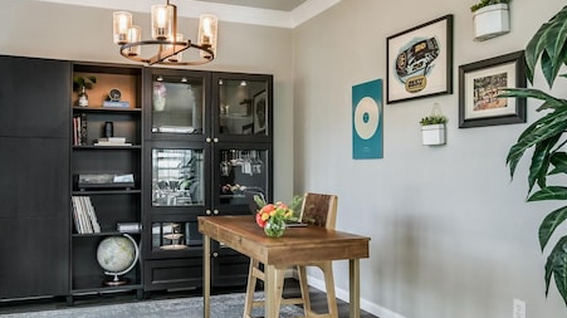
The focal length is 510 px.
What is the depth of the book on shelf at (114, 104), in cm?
457.0
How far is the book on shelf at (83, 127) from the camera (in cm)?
448.4
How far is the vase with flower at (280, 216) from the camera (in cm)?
267.8
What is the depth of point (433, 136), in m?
3.27
